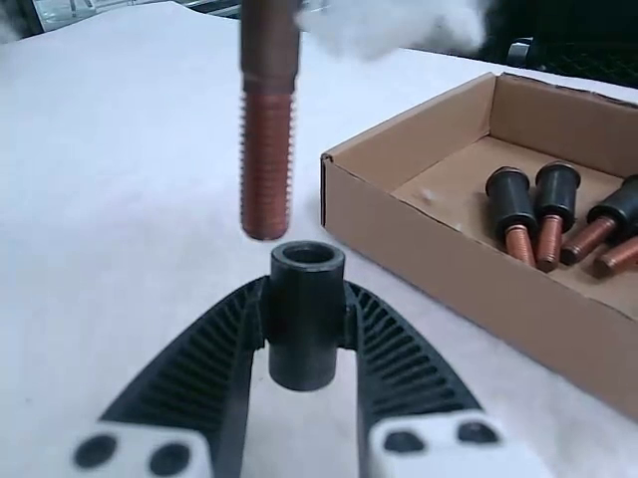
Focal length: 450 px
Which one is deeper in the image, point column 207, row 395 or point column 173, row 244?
point column 173, row 244
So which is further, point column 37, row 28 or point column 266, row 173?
point column 37, row 28
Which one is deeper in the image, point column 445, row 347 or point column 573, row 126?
point column 573, row 126
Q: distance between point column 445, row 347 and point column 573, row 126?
163 mm
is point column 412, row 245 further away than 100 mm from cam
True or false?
true
